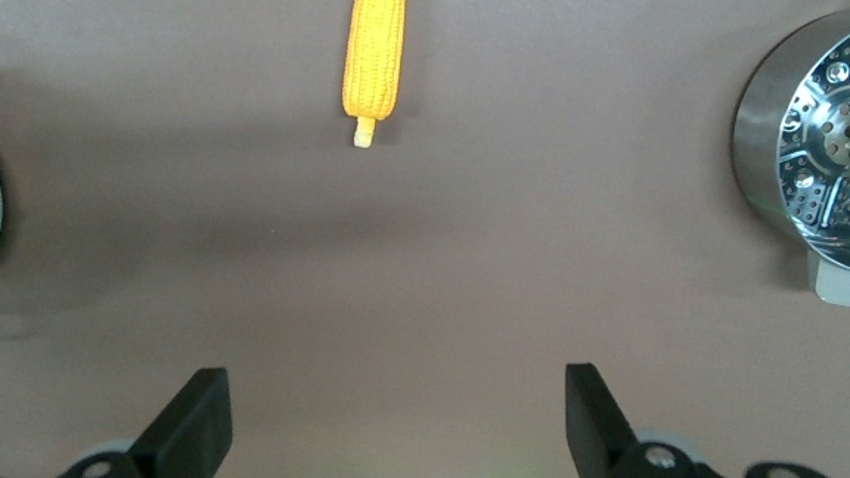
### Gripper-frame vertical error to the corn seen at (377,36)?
The gripper should go 0.132 metres up.

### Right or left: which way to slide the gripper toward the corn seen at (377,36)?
Left, no doubt.

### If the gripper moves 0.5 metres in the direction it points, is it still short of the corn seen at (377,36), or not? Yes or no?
no

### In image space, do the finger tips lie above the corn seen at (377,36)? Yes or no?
No.

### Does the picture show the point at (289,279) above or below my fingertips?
The point at (289,279) appears above the fingertips in the picture.

